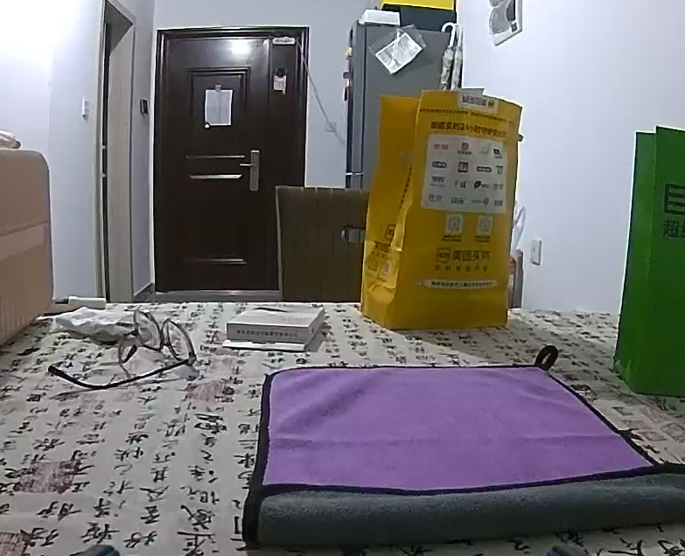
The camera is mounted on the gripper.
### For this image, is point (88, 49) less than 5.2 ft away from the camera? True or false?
false

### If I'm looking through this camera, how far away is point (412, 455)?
1.4 ft

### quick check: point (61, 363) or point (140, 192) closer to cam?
point (61, 363)

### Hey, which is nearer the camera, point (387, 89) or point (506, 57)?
point (506, 57)

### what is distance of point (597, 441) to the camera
1.5 ft

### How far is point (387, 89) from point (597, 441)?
10.2 ft

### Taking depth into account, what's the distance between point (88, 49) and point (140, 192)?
5.1 ft

